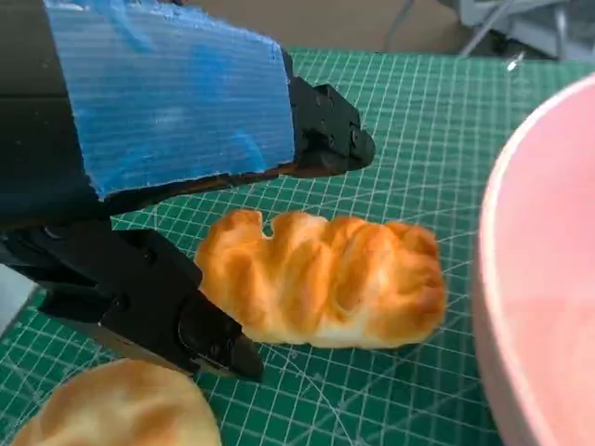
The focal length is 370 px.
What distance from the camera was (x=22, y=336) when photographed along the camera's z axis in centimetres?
20.0

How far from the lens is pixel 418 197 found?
22.3 centimetres

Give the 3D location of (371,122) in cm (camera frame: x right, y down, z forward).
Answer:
(5.6, -7.7, 27.0)

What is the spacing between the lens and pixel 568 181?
0.137 meters

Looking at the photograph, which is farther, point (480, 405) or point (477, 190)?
point (477, 190)

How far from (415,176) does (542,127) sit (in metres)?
0.116

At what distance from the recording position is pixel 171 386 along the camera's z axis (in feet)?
0.465

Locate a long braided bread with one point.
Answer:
(325, 291)

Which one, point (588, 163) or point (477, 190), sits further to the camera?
point (477, 190)

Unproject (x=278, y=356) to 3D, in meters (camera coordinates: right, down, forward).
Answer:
(-0.009, 0.063, 0.176)

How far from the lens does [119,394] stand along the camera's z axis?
13.4cm

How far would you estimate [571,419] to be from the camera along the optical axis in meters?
0.141

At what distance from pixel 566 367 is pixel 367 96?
22.0 centimetres

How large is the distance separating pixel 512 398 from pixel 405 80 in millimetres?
272

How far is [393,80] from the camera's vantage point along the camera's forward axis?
0.975 feet

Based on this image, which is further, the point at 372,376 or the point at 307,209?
the point at 307,209

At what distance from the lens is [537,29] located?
1223 millimetres

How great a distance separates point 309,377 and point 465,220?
0.406ft
